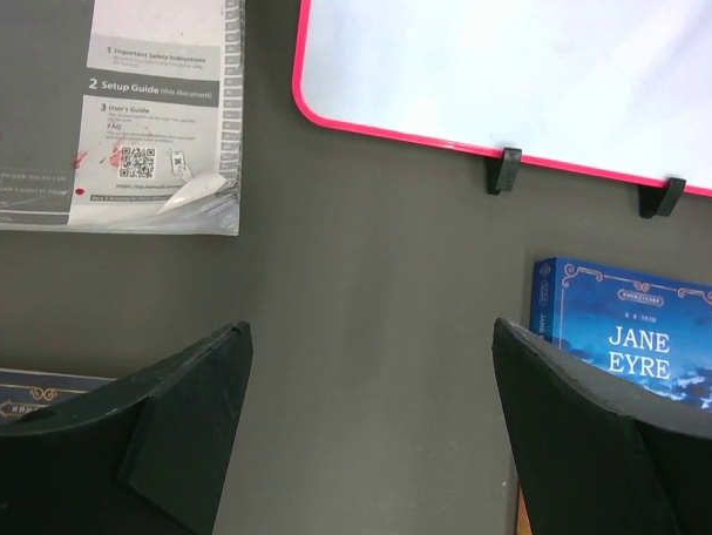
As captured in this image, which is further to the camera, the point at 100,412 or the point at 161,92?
the point at 161,92

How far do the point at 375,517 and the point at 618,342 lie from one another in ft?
0.687

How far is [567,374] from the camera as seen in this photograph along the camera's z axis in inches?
3.72

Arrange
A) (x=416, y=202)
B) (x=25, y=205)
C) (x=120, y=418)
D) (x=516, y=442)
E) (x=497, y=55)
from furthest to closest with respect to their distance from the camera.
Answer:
(x=416, y=202)
(x=497, y=55)
(x=25, y=205)
(x=516, y=442)
(x=120, y=418)

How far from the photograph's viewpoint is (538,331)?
32.7 centimetres

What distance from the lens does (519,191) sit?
35.8 cm

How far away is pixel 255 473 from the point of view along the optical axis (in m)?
0.284

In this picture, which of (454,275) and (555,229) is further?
(555,229)

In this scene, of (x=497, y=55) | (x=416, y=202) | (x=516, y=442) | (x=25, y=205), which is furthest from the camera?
(x=416, y=202)

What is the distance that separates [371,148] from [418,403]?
186 millimetres

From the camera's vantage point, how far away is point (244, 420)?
0.947 ft

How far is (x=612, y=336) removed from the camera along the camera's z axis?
32.2cm

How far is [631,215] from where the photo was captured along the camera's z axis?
1.232 ft

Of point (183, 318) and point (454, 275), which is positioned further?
point (454, 275)

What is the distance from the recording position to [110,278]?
28.9cm

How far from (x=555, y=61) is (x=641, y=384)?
0.234 meters

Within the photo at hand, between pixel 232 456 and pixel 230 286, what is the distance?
10.7cm

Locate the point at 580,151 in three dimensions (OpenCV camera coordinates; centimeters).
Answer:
(16.7, -8.6, 33.5)

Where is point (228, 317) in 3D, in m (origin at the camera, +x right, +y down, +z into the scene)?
(-0.083, 0.032, 0.298)

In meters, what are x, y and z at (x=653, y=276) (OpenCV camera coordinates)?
(0.226, 0.007, 0.338)

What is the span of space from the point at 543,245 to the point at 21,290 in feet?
1.174

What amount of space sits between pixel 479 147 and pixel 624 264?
16.0 centimetres

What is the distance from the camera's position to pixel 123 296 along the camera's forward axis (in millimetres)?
289
